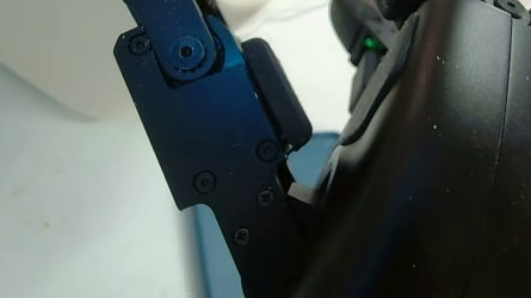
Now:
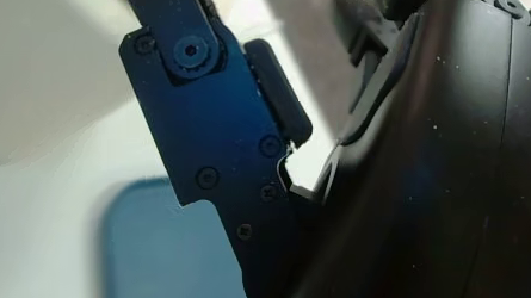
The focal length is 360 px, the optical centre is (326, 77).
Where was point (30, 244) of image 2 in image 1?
[121, 196]
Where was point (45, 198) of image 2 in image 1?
[132, 154]
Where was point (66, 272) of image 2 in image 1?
[154, 223]
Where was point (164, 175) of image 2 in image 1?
hidden
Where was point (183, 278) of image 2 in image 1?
hidden
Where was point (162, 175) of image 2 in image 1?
hidden
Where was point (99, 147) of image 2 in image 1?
hidden
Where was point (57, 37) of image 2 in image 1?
out of view
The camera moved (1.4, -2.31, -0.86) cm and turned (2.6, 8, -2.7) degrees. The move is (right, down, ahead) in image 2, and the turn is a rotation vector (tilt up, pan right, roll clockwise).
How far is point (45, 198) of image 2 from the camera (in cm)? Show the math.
Match in image 1: (132, 154)
Lens distortion: small
Without the rotation = (132, 154) rotated by (-2.6, -8, 2.7) degrees = (54, 168)
Shift in y = 168 - 198 = -30 px
Pixels from centre = 168 - 77 = 91 px
Depth = (focal length * move down - pixels from centre * move ahead) / shift = (360 * (-2.31) - 91 * (-0.86)) / (-30) = (-831.6 - (-78.26)) / (-30) = -753.34 / (-30) = 25.1 cm
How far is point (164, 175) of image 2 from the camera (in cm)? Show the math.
Match in image 1: hidden, so can't triangulate
Estimated depth ≈ 33.8 cm
